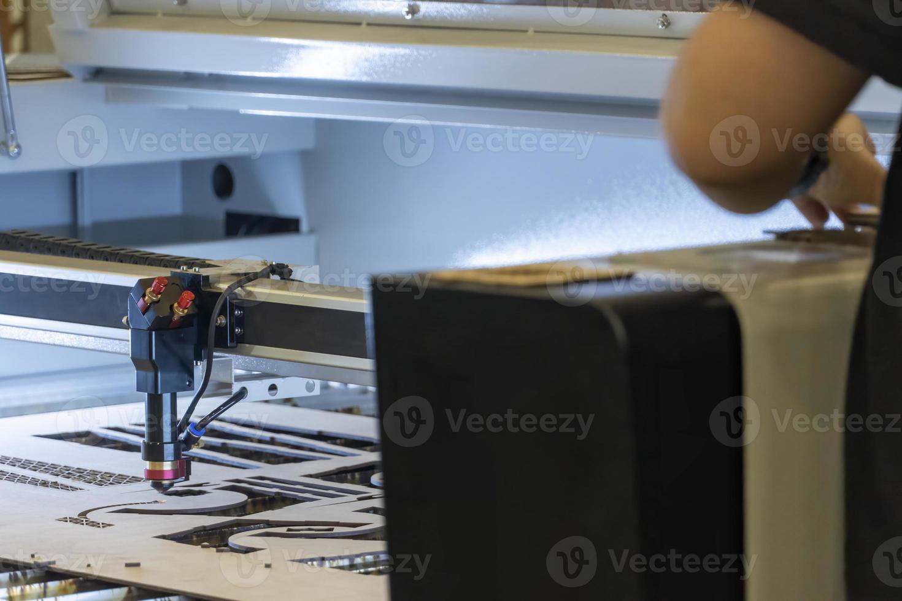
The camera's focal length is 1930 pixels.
Range to the black cable at (213, 332)?
Answer:
It's about 4.9 ft away.
